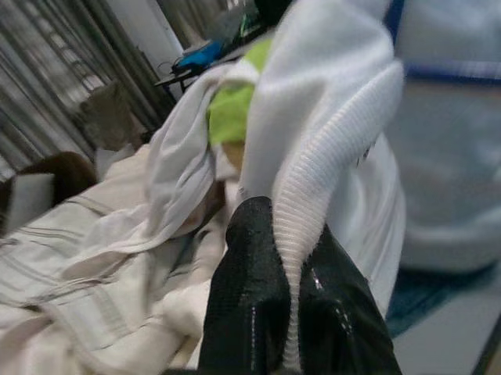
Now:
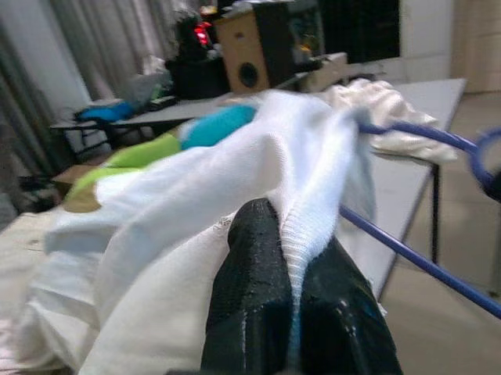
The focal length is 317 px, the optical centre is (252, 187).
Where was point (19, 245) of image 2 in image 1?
[140, 165]
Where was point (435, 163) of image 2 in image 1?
out of view
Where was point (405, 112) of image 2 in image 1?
out of view
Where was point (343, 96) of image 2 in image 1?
out of view
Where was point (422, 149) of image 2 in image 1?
out of view
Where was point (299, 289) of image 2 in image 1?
on the gripper
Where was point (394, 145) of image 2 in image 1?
out of view
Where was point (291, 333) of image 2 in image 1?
on the gripper
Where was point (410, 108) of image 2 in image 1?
out of view
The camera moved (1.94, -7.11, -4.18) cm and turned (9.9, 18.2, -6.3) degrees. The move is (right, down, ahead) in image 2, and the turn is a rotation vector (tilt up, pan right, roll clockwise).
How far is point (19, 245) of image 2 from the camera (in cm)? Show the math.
Match in image 1: (140, 165)
Lens distortion: small
Corrected for the turn = (140, 165) rotated by (-9.9, -18.2, 6.3) degrees = (8, 201)
Disparity in y = 201 - 245 = -44 px
Pixels from centre = 201 - 187 = 14 px
Depth = (focal length * move down - pixels from centre * move ahead) / disparity = (317 * (-7.11) - 14 * (-4.18)) / (-44) = (-2253.87 - (-58.52)) / (-44) = -2195.35 / (-44) = 49.9 cm
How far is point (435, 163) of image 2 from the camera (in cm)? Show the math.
Match in image 1: out of view, so can't triangulate
Estimated depth ~ 53.1 cm
